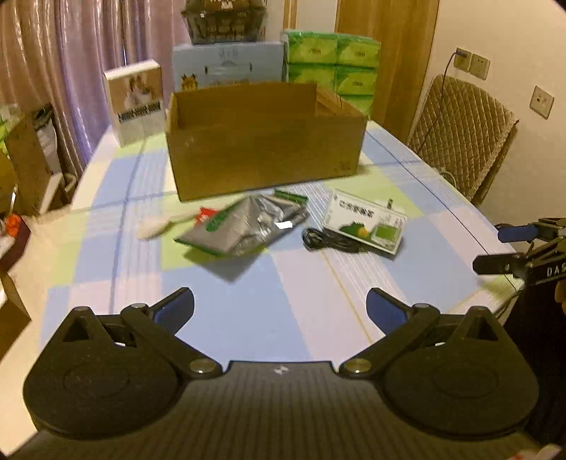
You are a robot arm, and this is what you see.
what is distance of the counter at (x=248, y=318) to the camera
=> 11.1 inches.
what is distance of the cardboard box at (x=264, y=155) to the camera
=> 16.2 inches.
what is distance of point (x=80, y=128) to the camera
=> 48.0 inches.
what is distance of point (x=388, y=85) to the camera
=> 36.3 inches.
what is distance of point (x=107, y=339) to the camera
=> 2.4 inches.
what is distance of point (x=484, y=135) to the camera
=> 27.5 inches.
